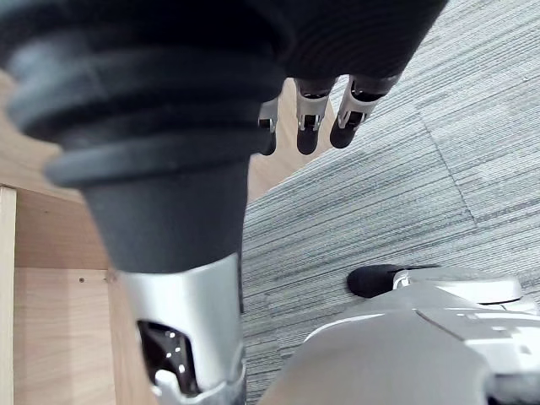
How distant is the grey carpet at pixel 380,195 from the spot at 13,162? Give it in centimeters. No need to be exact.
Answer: 64cm
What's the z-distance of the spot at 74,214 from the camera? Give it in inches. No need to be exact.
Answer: 18in
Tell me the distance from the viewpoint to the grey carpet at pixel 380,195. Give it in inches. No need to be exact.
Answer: 23in
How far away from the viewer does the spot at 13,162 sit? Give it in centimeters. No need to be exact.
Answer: 31cm
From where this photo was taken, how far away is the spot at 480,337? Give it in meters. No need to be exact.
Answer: 0.10m
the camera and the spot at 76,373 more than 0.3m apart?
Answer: Yep
